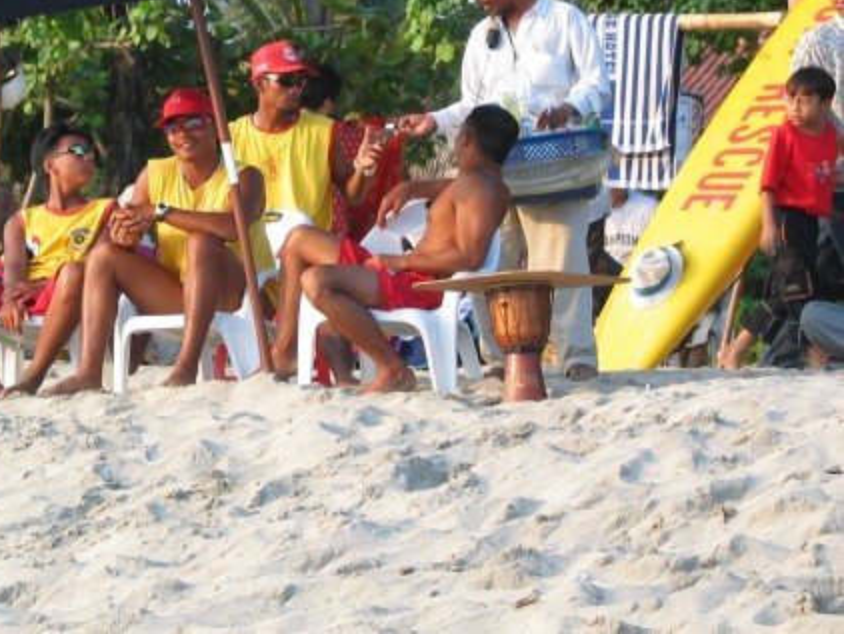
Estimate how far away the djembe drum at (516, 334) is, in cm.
1074.6
